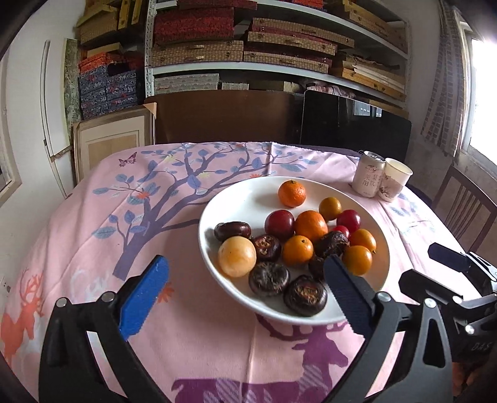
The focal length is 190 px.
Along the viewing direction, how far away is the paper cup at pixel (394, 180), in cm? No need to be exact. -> 31 centimetres
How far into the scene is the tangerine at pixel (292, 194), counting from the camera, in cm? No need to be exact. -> 29 centimetres
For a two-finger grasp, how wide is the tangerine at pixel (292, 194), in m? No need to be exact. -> 0.05 metres
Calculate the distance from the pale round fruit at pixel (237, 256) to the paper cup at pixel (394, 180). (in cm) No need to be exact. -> 37 centimetres
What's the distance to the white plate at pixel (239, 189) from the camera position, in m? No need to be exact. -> 0.30 metres
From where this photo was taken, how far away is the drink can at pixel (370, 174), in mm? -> 332 millimetres
